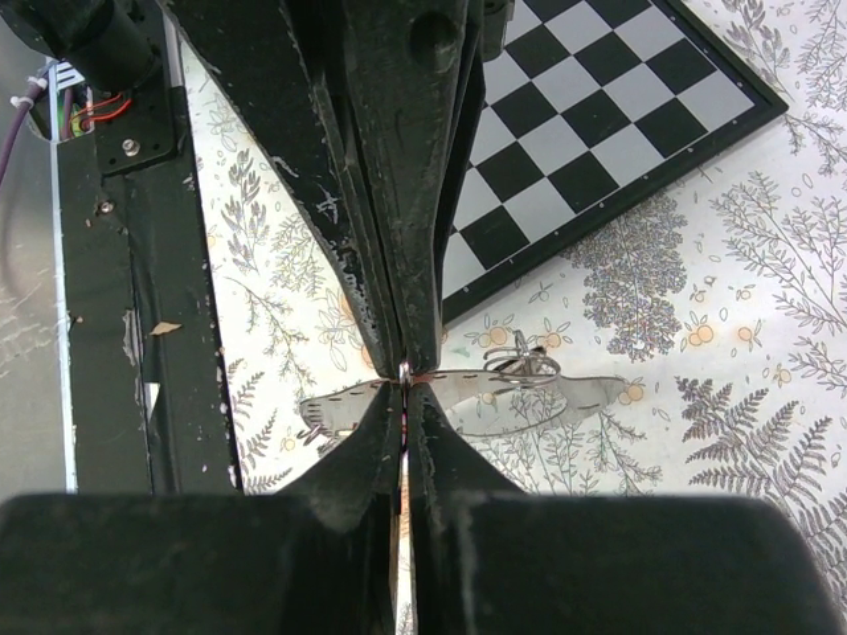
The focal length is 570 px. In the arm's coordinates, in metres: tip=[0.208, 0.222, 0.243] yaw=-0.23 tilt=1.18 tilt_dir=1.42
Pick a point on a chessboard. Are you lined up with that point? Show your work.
Chessboard: at (624, 95)
Going straight down, the gripper lands at: (471, 456)
Gap right in the image ≈ 0.115 m
Gap up in the image ≈ 0.245 m
Image right, in the arm's axes = (cos(yaw), sin(yaw)) = (cos(-0.23), sin(-0.23)) = (0.974, -0.228)
Image up, in the arm's axes = (-sin(yaw), cos(yaw)) = (0.228, 0.974)
Move = gap right × image right + gap up × image up = 0.115 × (0.974, -0.228) + 0.245 × (0.228, 0.974) = (0.168, 0.212) m
Target = tip + move = (0.208, 0.222) + (0.168, 0.212) = (0.376, 0.434) m
Length of the move = √(0.168² + 0.212²) = 0.270 m
Lined up (within 0.02 m)? 0.270 ≥ 0.02, so no
